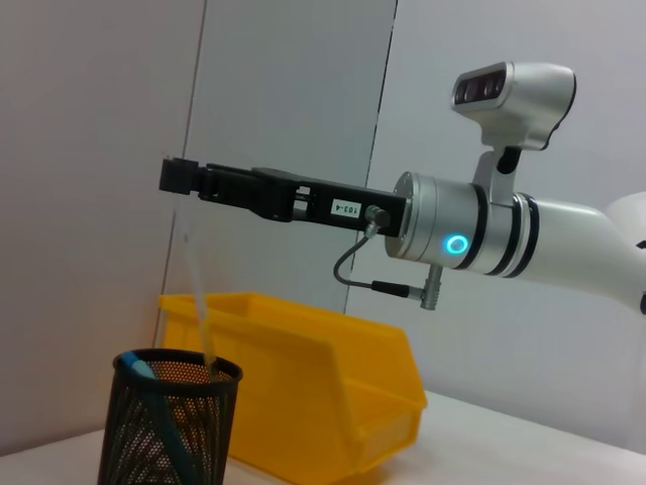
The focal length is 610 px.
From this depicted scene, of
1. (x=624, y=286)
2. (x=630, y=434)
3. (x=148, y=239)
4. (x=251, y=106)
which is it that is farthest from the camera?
(x=630, y=434)

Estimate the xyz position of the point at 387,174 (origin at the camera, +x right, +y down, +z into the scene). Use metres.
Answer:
(0.106, -0.106, 0.924)

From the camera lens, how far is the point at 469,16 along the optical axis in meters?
0.878

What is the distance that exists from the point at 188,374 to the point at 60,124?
210mm

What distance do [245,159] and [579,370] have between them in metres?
0.506

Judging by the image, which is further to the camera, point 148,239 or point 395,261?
point 395,261

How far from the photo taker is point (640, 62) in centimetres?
78.2

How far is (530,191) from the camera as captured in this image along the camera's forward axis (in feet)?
2.740

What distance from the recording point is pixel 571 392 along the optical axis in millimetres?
803

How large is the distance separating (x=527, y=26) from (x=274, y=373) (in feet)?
2.034

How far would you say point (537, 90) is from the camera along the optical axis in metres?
0.365

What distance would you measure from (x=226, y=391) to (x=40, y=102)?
0.823 ft

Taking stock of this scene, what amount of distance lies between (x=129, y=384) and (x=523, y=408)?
62.0cm

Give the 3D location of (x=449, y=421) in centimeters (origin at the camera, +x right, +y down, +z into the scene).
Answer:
(15.7, 20.9, 73.0)

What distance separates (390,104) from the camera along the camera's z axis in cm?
92.5

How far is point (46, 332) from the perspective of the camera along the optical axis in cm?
48.5

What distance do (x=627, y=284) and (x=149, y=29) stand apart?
422mm

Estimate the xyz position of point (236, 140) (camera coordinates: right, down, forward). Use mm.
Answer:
(-84, -110, 648)

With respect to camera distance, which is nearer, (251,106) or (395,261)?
(251,106)

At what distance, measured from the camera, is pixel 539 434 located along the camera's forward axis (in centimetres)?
73.4

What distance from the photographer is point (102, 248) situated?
51.8cm

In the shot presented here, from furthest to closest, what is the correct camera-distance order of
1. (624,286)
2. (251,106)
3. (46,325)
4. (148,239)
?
(251,106) > (148,239) > (46,325) > (624,286)

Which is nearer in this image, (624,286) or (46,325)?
(624,286)
